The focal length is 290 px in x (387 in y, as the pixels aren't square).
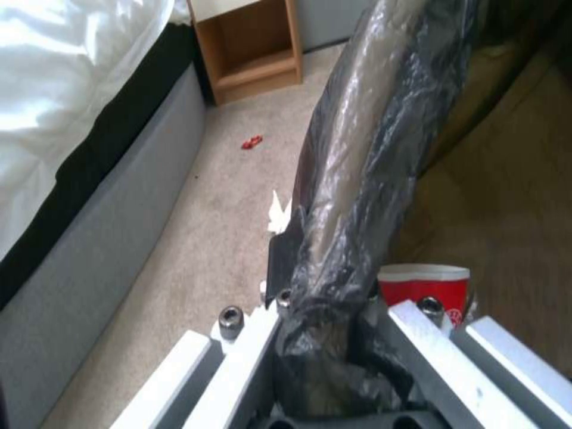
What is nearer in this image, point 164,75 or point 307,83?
point 164,75

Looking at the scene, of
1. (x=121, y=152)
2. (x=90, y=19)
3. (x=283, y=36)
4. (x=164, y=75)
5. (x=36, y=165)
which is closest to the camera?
(x=36, y=165)

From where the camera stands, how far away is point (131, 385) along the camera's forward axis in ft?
1.81

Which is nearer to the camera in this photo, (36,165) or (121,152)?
(36,165)

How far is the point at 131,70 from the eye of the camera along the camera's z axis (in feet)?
2.44

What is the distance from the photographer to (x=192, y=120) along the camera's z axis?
3.314ft

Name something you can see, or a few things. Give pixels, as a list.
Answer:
- folded dark bag [351, 179]

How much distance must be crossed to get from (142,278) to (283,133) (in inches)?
22.20

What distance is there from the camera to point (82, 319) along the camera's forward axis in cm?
61.1

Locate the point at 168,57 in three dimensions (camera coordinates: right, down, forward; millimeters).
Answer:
(-384, -393, 954)

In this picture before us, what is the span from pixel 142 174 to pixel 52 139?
243mm

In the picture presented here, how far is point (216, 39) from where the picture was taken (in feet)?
4.32

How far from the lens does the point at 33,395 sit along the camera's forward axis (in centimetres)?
52.8

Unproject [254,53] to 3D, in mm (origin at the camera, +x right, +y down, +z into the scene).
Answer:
(-150, -610, 1448)

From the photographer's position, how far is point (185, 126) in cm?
96.7

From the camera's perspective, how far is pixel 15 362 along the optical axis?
1.649ft

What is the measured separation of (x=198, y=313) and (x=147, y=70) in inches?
22.43

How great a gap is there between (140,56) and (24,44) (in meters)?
0.31
